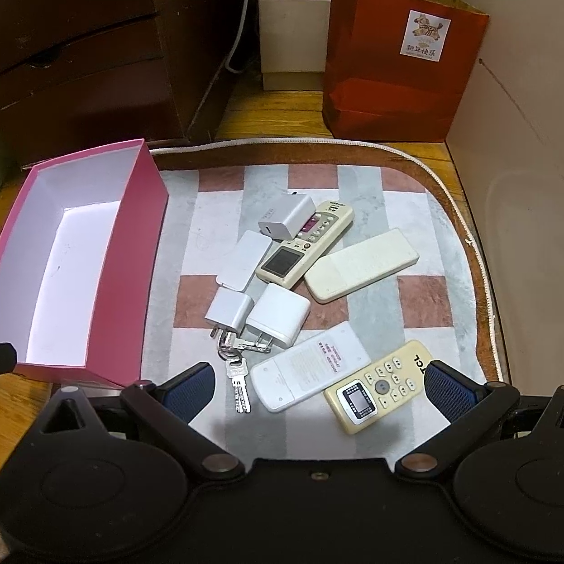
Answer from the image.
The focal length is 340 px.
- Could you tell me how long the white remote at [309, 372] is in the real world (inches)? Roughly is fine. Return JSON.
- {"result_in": 5}
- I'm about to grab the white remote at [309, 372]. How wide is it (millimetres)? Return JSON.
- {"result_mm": 55}
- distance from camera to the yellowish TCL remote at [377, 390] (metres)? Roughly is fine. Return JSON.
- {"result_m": 0.33}
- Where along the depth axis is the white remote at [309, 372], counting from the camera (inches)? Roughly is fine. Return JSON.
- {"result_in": 13}
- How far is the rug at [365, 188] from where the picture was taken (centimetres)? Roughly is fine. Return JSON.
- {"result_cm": 46}
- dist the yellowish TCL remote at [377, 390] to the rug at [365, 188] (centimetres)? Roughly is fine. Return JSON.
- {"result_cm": 28}
